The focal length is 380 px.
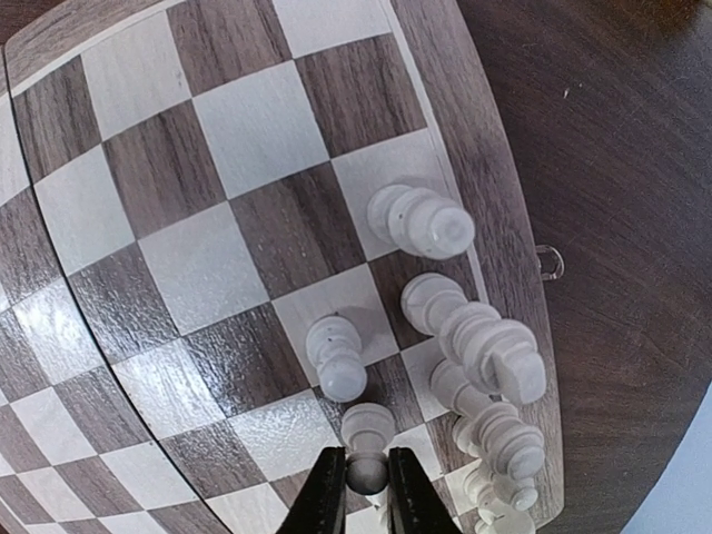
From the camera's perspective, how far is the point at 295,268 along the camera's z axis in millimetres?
104

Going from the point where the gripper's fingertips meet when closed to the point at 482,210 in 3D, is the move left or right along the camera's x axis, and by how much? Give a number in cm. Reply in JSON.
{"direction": "right", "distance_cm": 3.5}

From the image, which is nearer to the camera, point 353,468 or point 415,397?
point 353,468

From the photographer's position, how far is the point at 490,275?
0.379ft

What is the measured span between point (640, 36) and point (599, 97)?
59 millimetres

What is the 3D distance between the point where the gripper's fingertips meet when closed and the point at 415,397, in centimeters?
3.3

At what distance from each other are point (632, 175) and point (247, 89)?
0.567 ft

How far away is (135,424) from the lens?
103 millimetres

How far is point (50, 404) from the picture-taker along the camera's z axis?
96 mm

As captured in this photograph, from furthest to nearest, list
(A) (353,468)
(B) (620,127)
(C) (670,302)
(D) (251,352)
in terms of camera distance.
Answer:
1. (C) (670,302)
2. (B) (620,127)
3. (D) (251,352)
4. (A) (353,468)

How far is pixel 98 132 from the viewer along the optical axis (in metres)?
0.085

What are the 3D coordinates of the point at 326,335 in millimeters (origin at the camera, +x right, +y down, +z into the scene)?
(-10, 19, 101)

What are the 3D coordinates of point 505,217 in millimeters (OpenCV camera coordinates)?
(45, -15, 113)

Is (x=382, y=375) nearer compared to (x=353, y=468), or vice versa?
(x=353, y=468)

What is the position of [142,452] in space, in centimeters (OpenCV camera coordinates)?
(-7.6, 6.6, 10.6)

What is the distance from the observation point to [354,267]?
107 millimetres

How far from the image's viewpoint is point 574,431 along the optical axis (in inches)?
6.82

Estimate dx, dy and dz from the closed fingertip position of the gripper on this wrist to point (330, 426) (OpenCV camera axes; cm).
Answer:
(-1.2, -0.2, 2.3)

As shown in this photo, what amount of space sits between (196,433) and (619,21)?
25.7 centimetres

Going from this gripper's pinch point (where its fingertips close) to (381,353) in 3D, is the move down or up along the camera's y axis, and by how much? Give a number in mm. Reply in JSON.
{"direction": "up", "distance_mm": 27}

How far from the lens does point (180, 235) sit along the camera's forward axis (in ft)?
0.314

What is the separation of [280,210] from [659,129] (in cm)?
19.3

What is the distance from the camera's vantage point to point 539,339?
125 mm

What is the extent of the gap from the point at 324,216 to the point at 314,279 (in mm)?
18

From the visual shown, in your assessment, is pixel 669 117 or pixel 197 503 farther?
pixel 669 117

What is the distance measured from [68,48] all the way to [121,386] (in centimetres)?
10.8

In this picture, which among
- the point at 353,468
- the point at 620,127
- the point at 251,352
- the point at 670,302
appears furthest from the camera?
the point at 670,302
